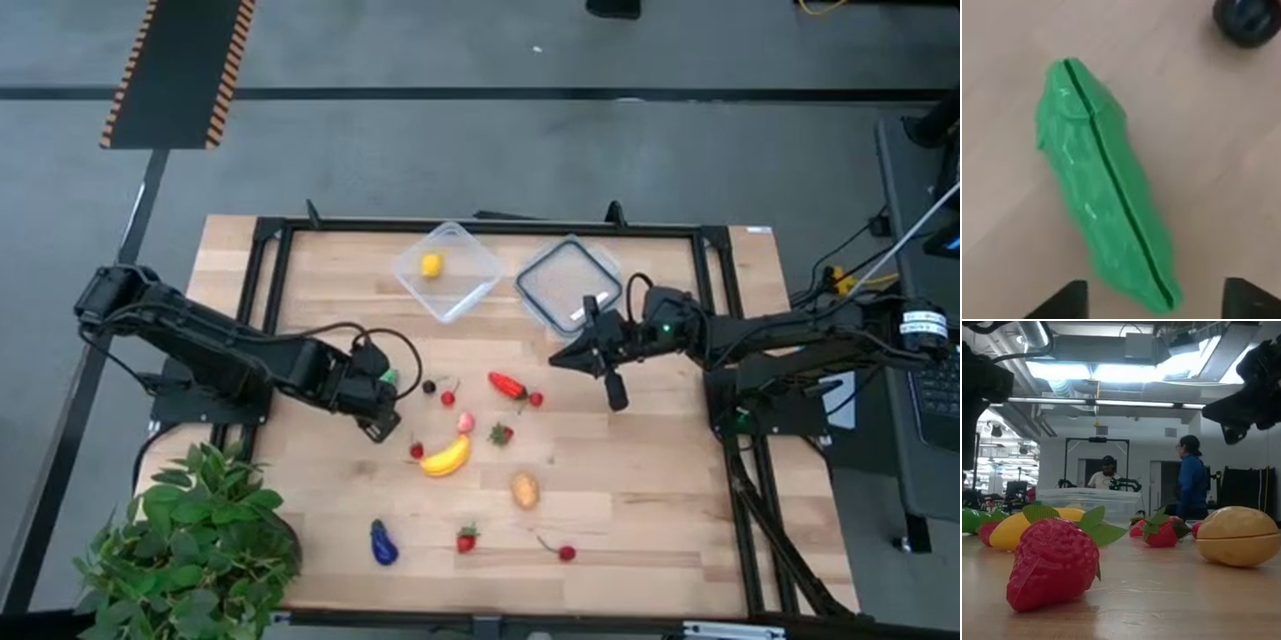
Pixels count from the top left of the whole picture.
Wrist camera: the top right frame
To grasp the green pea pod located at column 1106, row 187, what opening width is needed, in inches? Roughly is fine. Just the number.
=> 1
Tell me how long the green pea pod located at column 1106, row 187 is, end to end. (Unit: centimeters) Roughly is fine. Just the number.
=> 9
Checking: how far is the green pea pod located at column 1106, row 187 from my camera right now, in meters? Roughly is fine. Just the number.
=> 0.15
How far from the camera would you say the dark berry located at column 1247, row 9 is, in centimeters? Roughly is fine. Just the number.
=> 16
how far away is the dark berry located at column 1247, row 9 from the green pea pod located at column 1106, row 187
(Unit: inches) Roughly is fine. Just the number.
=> 3
